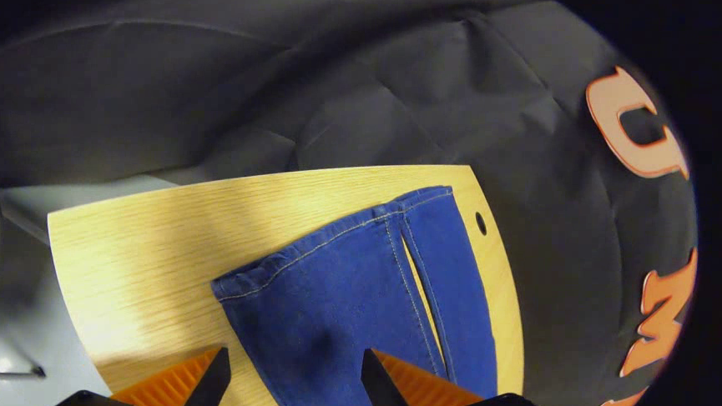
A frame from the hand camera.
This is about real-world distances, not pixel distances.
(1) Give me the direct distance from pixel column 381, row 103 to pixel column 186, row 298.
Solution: 72.1 cm.
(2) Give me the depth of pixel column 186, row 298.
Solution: 12.3 cm.
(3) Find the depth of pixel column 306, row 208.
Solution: 22.1 cm.
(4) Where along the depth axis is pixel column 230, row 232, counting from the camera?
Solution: 16.3 cm.
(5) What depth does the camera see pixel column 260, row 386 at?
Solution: 12.7 cm.
